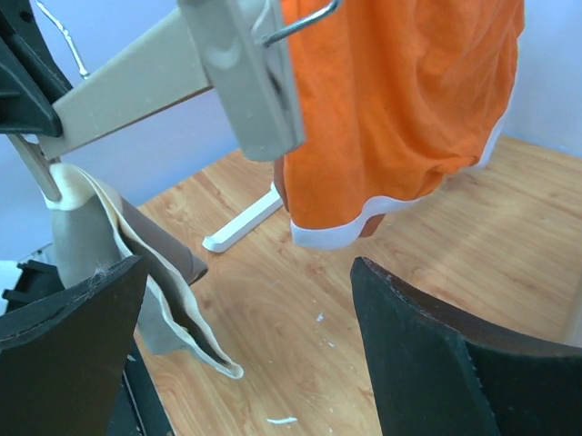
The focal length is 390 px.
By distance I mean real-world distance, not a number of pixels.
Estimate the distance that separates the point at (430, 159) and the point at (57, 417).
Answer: Approximately 274 millimetres.
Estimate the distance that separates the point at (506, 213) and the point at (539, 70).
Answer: Approximately 228 millimetres.
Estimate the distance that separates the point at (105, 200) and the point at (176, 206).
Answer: Approximately 506 millimetres.
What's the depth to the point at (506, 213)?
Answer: Approximately 578 millimetres.
